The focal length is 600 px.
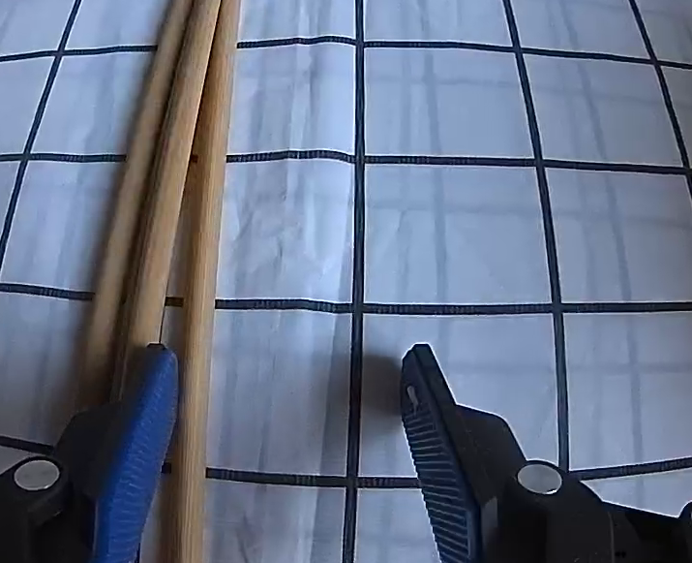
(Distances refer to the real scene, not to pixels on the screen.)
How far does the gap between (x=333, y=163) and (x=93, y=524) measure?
0.344 ft

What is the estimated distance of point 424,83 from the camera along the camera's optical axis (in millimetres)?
157

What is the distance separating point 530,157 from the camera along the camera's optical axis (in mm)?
149

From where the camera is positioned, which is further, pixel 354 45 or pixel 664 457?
pixel 354 45

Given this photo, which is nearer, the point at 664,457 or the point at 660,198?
the point at 664,457

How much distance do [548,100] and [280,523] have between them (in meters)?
0.13

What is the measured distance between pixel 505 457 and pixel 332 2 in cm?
14.1

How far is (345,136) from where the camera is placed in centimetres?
15.1

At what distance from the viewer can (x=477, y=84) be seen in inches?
6.19

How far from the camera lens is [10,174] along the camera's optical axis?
0.15 metres

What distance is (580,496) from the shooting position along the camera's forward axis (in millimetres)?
76

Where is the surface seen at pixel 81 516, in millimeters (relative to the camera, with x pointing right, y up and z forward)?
(-35, -33, 72)

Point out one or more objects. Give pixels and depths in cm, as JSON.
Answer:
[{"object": "white checked cloth", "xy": [528, 109], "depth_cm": 15.4}]

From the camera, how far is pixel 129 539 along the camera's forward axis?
7.9 cm

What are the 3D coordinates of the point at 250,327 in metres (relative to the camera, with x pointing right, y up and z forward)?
(-0.022, -0.011, 0.135)

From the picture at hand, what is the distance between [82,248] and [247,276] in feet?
0.14

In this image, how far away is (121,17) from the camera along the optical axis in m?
0.17

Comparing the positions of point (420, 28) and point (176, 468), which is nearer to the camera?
point (176, 468)
